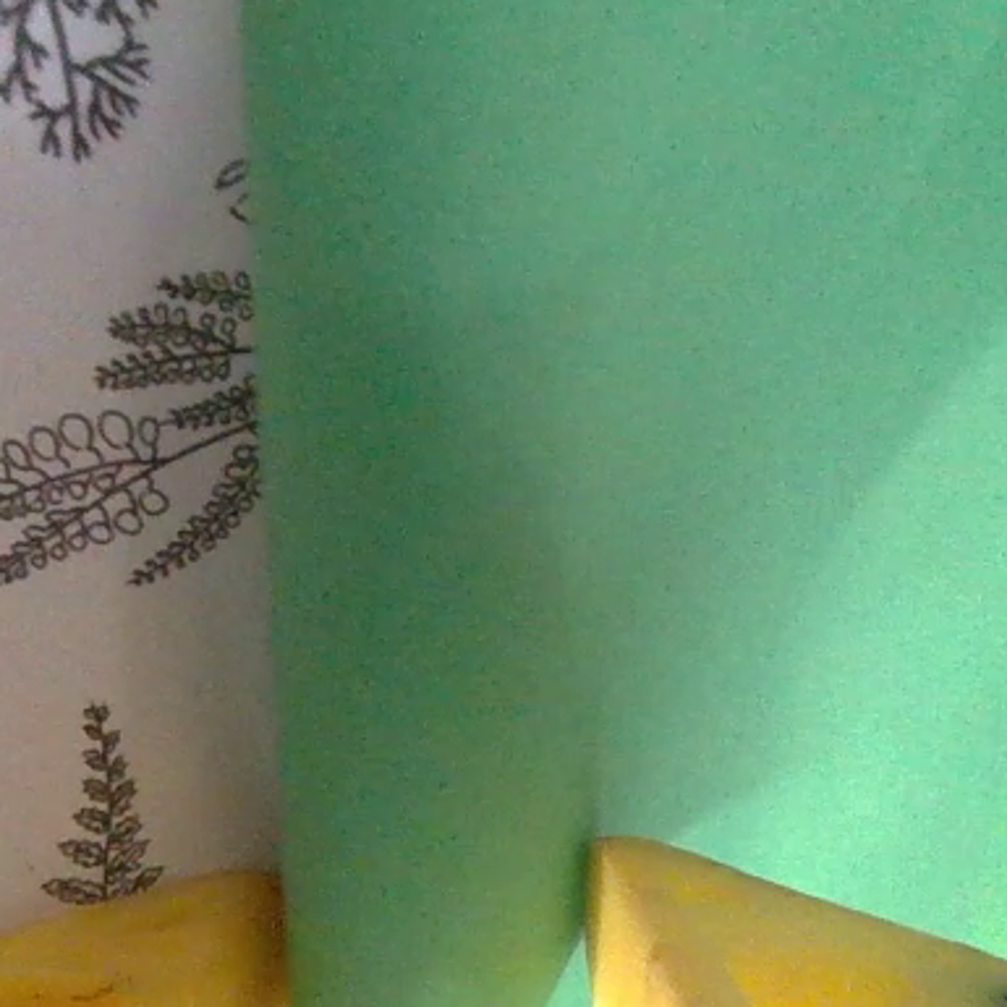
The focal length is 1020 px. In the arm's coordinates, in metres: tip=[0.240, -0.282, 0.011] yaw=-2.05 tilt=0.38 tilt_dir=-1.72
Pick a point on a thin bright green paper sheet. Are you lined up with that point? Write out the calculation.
Thin bright green paper sheet: at (725, 247)
Spot straight below the gripper: (426, 894)
Error right in the picture ≈ 0.024 m
Error up in the picture ≈ 0.058 m
Picture right, in the arm's axes = (cos(yaw), sin(yaw)) = (cos(-2.05), sin(-2.05)) = (-0.461, -0.887)
Picture up, in the arm's axes = (-sin(yaw), cos(yaw)) = (0.887, -0.461)
Move = error right × picture right + error up × picture up = 0.024 × (-0.461, -0.887) + 0.058 × (0.887, -0.461) = (0.040, -0.048) m
Target = tip + move = (0.240, -0.282) + (0.040, -0.048) = (0.280, -0.330) m
Length of the move = √(0.040² + (-0.048)²) = 0.062 m
Lined up (within 0.02 m)? 0.062 ≥ 0.02, so no
